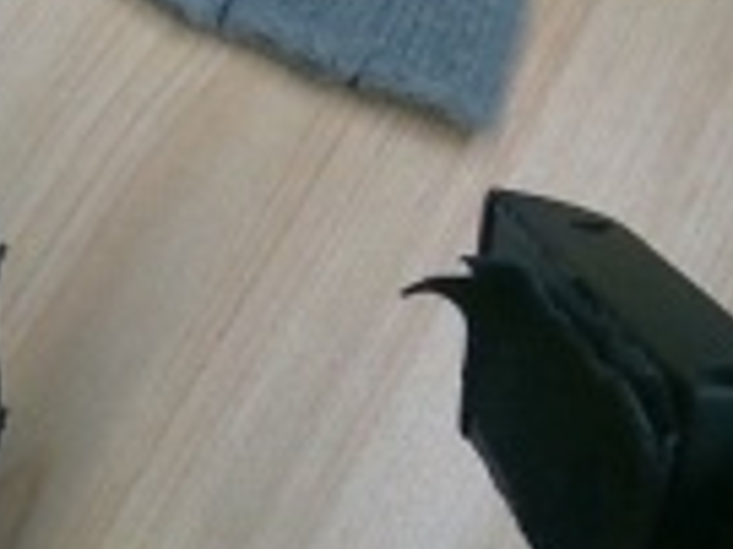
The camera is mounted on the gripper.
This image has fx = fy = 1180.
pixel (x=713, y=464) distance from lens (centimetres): 8.2
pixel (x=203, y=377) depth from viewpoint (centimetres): 18.1
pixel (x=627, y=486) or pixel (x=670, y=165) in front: pixel (x=627, y=486)
